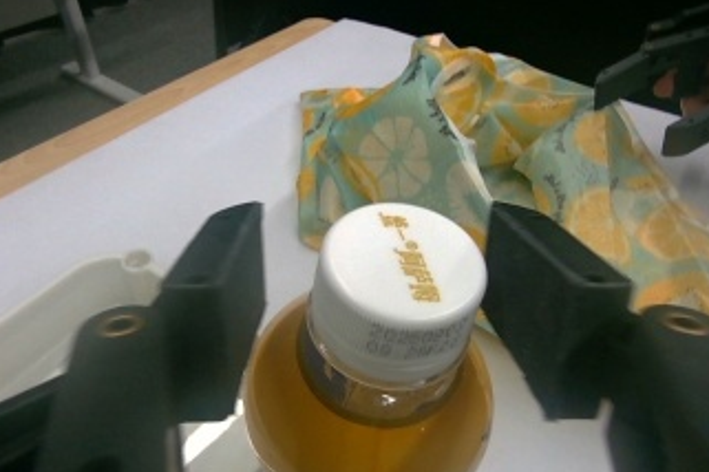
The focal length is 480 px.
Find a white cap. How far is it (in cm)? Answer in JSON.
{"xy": [396, 292], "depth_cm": 7.7}
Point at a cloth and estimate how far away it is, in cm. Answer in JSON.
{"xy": [493, 131], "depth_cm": 34.9}
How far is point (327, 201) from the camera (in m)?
0.323
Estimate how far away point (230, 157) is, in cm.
38.4
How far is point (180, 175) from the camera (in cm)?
36.5
